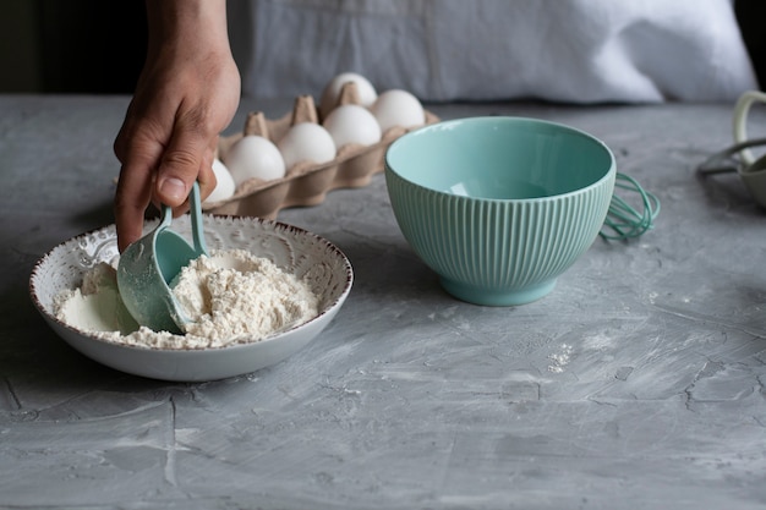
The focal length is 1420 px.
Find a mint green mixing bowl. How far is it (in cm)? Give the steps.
Position in the image: (498, 202)
Edge pixels: (390, 199), (608, 204)
Apparent size = √((608 - 390)² + (204 - 199)²) = 218 px
Physical size ≈ 14.2 cm
Distance = focal length × physical size / apparent size = 1420 × 14.2 / 218 = 92.5 cm
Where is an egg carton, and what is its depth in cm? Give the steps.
Position in the image: (305, 174)
Edge pixels: (202, 206), (437, 118)
Apparent size = √((437 - 202)² + (206 - 118)²) = 251 px
Physical size ≈ 19.4 cm
Distance = focal length × physical size / apparent size = 1420 × 19.4 / 251 = 109.8 cm
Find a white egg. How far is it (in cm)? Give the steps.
Position in the image: (255, 159)
Edge pixels: (224, 158), (284, 162)
Apparent size = √((284 - 224)² + (162 - 158)²) = 60 px
Physical size ≈ 4.6 cm
Distance = focal length × physical size / apparent size = 1420 × 4.6 / 60 = 108.9 cm
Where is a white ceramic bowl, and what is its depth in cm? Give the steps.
Position in the image: (218, 237)
Edge pixels: (39, 308), (350, 284)
Apparent size = √((350 - 39)² + (308 - 284)²) = 312 px
Physical size ≈ 19.8 cm
Distance = focal length × physical size / apparent size = 1420 × 19.8 / 312 = 90.1 cm
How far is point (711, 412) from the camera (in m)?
0.836
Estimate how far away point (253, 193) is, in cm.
105.2
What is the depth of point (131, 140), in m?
0.908
